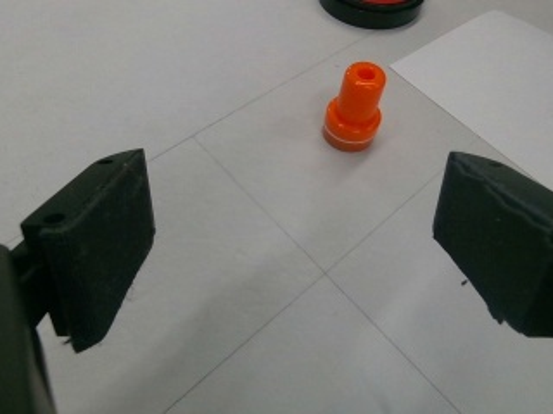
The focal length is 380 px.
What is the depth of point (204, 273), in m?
0.15
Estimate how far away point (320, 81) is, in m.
0.20
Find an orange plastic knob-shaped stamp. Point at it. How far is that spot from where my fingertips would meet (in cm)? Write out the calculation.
Where the fingertips would meet: at (286, 190), depth: about 10.8 cm
Orange plastic knob-shaped stamp: at (351, 111), depth: about 16.5 cm
Ahead = object depth - fingertip depth = 16.5 - 10.8 = 5.7 cm
Right of the fingertips: about 3.1 cm
Down from the fingertips: about -3.8 cm
Total distance = sqrt(ahead^2 + right^2 + down^2) = sqrt(5.7^2 + 3.1^2 + (-3.8)^2) = 7.5 cm
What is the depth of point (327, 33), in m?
0.23
